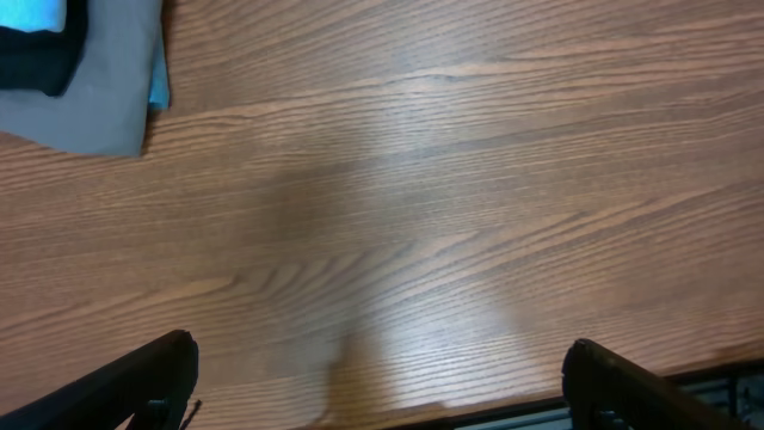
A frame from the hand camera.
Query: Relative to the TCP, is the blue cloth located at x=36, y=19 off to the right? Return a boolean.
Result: false
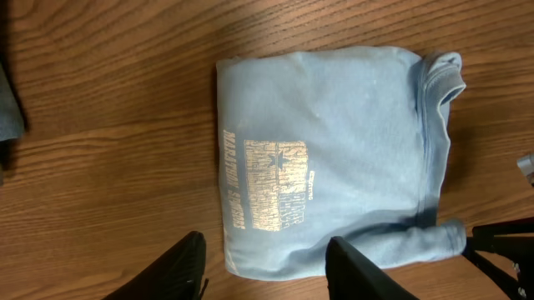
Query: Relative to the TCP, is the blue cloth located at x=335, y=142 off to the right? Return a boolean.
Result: true
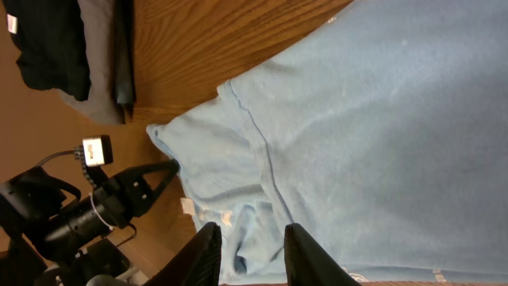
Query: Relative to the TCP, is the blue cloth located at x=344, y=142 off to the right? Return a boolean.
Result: true
